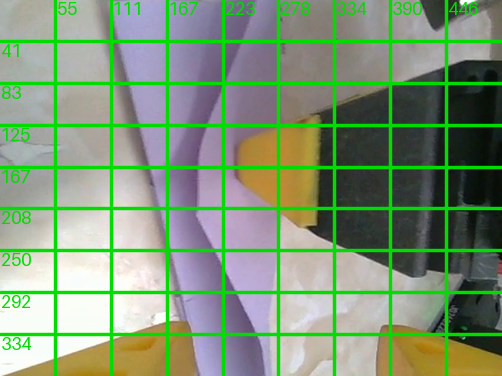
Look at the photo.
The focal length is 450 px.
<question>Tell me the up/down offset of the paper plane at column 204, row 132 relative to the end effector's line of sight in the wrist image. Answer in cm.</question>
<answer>A correction of 1.6cm up.</answer>
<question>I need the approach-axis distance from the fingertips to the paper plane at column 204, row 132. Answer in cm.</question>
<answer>Close to 8.7cm.</answer>
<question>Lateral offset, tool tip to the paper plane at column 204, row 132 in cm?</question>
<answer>3.0cm to the left or so.</answer>
